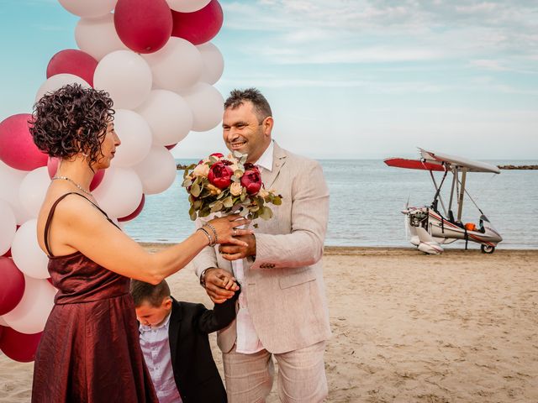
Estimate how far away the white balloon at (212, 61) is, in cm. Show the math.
Opposite edges: (209, 42), (213, 84)
Physical span ≈ 37.7 cm
Apparent span = √((213 − 209)² + (84 − 42)²) = 42 px
Focal length ≈ 540 px
Distance from the camera = focal length × physical span / apparent span = 540 × 37.7 / 42 = 484.7 cm
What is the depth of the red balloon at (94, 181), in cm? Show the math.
Opposite edges: (46, 166), (102, 180)
Physical span ≈ 38.1 cm
Apparent span = √((102 − 46)² + (180 − 166)²) = 58 px
Distance from the camera = focal length × physical span / apparent span = 540 × 38.1 / 58 = 354.7 cm
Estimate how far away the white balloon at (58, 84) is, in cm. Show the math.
Opposite edges: (35, 99), (90, 85)
Physical span ≈ 38.8 cm
Apparent span = √((90 − 35)² + (99 − 85)²) = 57 px
Distance from the camera = focal length × physical span / apparent span = 540 × 38.8 / 57 = 367.6 cm
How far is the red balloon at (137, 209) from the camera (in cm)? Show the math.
Opposite edges: (117, 221), (145, 195)
Physical span ≈ 31.2 cm
Apparent span = √((145 − 117)² + (221 − 195)²) = 38 px
Distance from the camera = focal length × physical span / apparent span = 540 × 31.2 / 38 = 443.4 cm
